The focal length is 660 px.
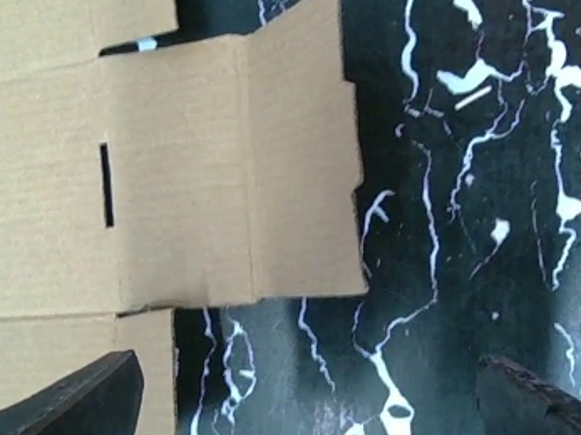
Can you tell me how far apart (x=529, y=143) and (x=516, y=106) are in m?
0.012

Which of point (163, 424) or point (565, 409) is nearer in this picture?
point (565, 409)

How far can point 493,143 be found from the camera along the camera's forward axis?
200 millimetres

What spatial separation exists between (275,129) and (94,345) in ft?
0.335

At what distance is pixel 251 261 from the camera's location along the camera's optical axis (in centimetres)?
21.7

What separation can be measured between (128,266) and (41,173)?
0.049 m

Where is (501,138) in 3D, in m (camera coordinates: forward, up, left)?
(0.199, 0.024, -0.064)

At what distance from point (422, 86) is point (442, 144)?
0.063 ft

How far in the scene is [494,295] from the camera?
0.649 ft

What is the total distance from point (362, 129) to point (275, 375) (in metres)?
0.086

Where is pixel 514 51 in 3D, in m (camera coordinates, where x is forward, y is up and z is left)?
(0.199, 0.050, -0.068)

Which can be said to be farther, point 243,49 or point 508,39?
point 243,49

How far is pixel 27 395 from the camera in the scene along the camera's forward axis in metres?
0.239

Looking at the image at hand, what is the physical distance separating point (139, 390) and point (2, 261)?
0.128 m

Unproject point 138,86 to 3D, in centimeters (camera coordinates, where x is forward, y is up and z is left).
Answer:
(23.3, 4.5, 5.2)

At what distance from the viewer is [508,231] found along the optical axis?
7.78 inches

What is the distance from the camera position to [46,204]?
242 mm

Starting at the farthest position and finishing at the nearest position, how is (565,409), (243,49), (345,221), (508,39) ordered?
(243,49), (508,39), (345,221), (565,409)

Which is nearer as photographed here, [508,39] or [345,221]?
[345,221]

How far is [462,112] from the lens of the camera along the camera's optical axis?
20.3 centimetres

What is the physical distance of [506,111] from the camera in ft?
0.653

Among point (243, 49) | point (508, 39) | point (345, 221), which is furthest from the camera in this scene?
point (243, 49)

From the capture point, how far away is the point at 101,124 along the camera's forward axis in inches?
9.28
